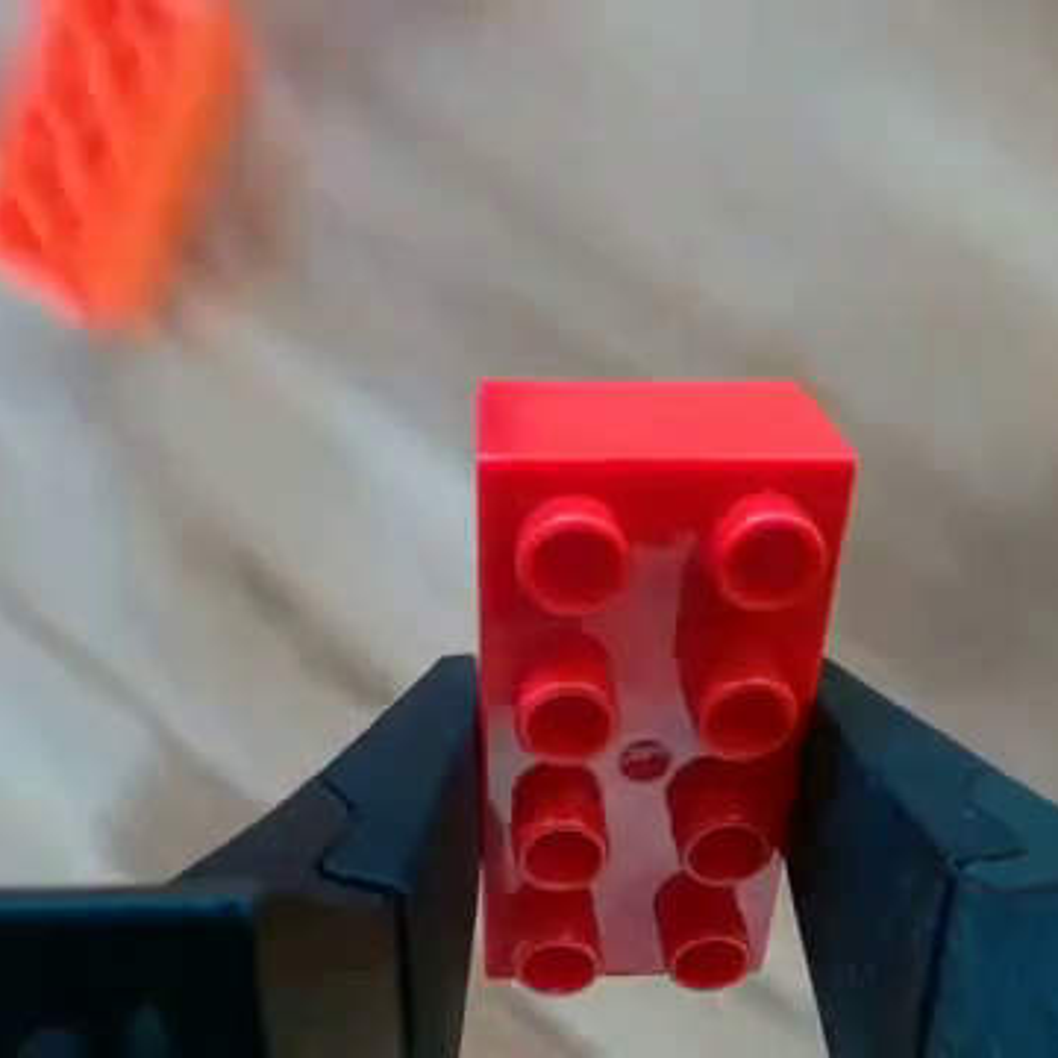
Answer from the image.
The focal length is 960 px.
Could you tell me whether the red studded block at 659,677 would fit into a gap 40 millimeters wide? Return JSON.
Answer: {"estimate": true}
